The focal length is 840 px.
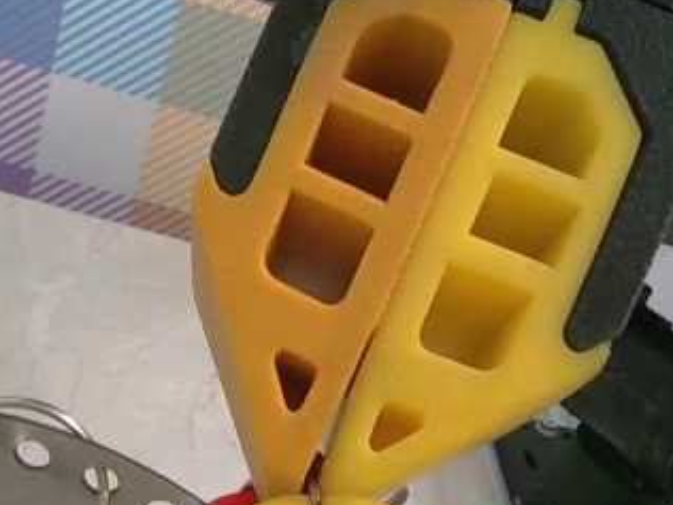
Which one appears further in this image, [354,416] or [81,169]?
[81,169]

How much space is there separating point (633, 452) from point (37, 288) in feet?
1.19

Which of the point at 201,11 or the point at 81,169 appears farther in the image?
the point at 81,169

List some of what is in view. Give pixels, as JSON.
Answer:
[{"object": "keyring", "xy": [90, 476]}]

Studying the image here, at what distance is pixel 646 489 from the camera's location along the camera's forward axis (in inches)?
16.41

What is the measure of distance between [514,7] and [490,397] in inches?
1.76

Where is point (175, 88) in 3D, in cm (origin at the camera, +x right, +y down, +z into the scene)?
(-13.2, -13.4, 67.7)

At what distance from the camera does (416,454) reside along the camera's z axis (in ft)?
0.30

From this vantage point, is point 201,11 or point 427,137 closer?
point 427,137

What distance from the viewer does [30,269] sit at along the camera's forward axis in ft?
1.78

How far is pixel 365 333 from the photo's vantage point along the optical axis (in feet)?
0.30

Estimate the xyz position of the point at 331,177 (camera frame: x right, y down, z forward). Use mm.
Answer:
(-1, -8, 94)

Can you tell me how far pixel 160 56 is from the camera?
2.184 feet

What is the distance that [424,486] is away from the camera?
0.47 m

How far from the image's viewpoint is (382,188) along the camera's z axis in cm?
10.0

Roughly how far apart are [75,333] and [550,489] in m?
0.29

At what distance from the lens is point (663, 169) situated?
95 mm

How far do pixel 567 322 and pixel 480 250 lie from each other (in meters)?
0.01
